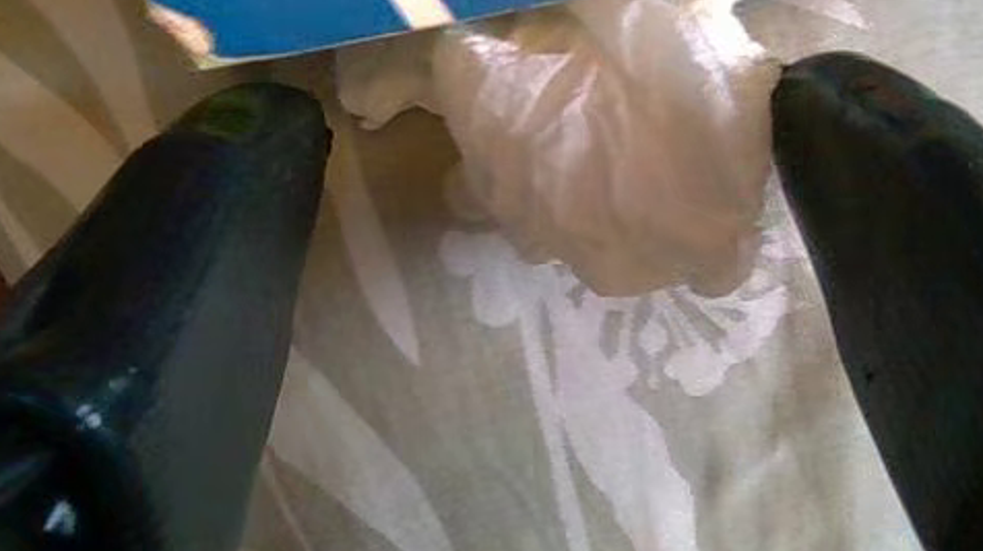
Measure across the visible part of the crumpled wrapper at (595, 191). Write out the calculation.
Actual size: about 3.6 cm
Edges: (545, 10), (625, 296)
Apparent size = sqrt((625 - 545)^2 + (296 - 10)^2) = 297 px
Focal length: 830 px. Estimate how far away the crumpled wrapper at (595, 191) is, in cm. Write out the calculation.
Distance = focal length * actual size / apparent size = 830 * 3.6 / 297 = 10.1 cm
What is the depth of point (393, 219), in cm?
11.5
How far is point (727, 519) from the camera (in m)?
0.144
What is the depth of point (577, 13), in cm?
9.5
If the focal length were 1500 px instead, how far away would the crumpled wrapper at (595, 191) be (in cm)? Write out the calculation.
Distance = focal length * actual size / apparent size = 1500 * 3.6 / 297 = 18.2 cm
